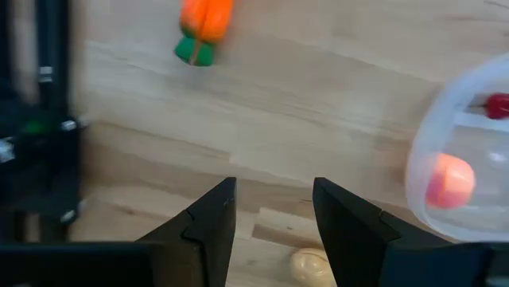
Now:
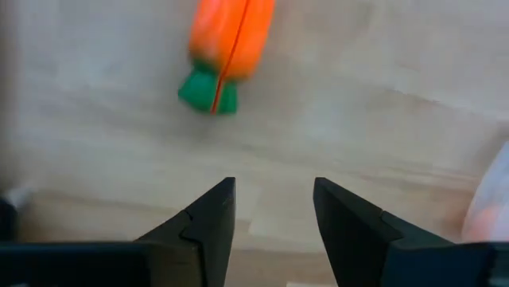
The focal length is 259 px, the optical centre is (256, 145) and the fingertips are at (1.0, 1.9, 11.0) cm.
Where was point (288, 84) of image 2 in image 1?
[251, 47]
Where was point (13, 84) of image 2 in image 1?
[83, 47]
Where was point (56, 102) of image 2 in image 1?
[104, 59]
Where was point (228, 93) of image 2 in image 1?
[205, 52]
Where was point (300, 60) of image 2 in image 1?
[258, 28]
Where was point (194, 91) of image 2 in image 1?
[183, 51]
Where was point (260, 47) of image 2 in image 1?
[226, 19]
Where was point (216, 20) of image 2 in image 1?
[193, 4]
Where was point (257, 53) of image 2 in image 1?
[223, 24]
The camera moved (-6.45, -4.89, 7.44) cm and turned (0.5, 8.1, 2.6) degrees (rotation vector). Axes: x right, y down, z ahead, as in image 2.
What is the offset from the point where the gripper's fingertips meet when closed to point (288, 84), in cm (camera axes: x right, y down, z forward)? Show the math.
Match in image 1: (251, 47)
Lens distortion: small
Without the rotation = (251, 47) rotated by (-0.5, -8.1, -2.6) degrees = (210, 49)
Parallax in x = 210 - 288 = -78 px
Pixels from centre = 210 - 256 = -46 px
Depth = (focal length × move right - pixels from centre × move ahead) / parallax = (259 × (-6.45) - (-46) × 7.44) / (-78) = (-1670.55 - (-342.24)) / (-78) = -1328.31 / (-78) = 17.0 cm
Right of the camera = (x - centre x) × depth / focal length = (288 - 256) × 17.0 / 259 = 2.1 cm
Down from the camera = (y - centre y) × depth / focal length = (84 - 145) × 17.0 / 259 = -4.0 cm
From the fingertips = (right, down, depth) - fingertips = (2.1, -4.0, 17.0) - (1.0, 1.9, 11.0) = (1.1, -5.9, 6.0) cm
Between the fingers? no
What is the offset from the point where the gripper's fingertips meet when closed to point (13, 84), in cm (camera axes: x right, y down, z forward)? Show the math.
Match in image 1: (83, 47)
Lens distortion: small
Without the rotation = (83, 47) rotated by (-0.5, -8.1, -2.6) degrees = (20, 48)
Parallax in y = 48 - 84 = -36 px
Pixels from centre = 48 - 145 = -97 px
Depth = (focal length × move down - pixels from centre × move ahead) / parallax = (259 × (-4.89) - (-97) × 7.44) / (-36) = (-1266.51 - (-721.68)) / (-36) = -544.83 / (-36) = 15.1 cm
Right of the camera ≈ -14.4 cm
Down from the camera ≈ -3.7 cm
From the fingertips = (right, down, depth) - fingertips = (-14.4, -3.7, 15.1) - (1.0, 1.9, 11.0) = (-15.4, -5.6, 4.1) cm
Between the fingers? no
